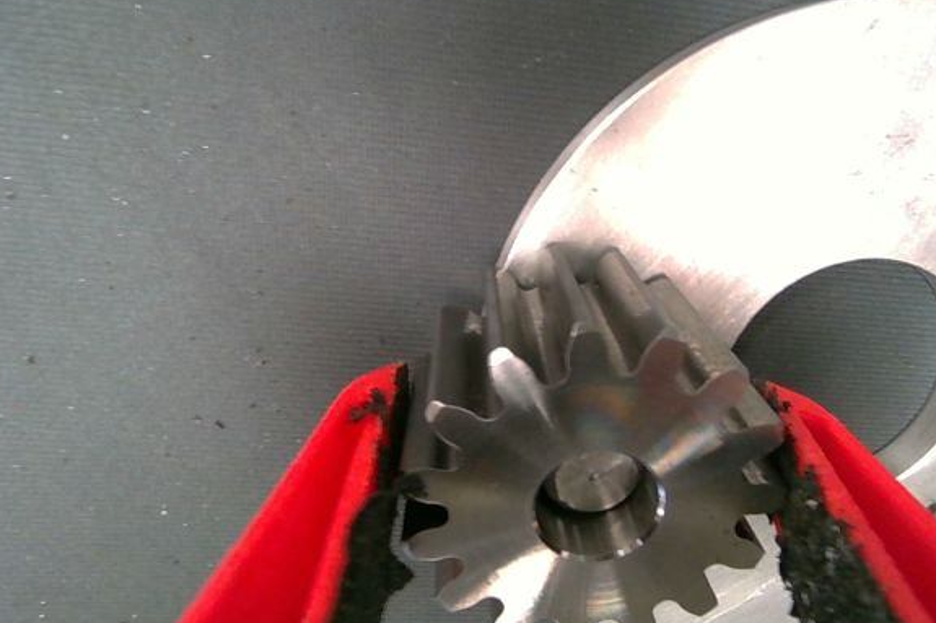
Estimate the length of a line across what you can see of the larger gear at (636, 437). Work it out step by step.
True size ≈ 4.6 cm
Edge pixels: (409, 437), (782, 437)
Apparent size = 782 - 409 = 373 px
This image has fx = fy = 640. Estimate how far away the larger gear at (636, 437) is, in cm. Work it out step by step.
Distance from the camera = focal length × true size / apparent size = 640 × 4.6 / 373 = 7.9 cm
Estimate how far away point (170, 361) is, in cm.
11.1
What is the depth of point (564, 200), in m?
0.103
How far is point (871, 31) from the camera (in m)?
0.101
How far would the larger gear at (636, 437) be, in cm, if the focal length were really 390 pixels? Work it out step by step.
Distance from the camera = focal length × true size / apparent size = 390 × 4.6 / 373 = 4.8 cm
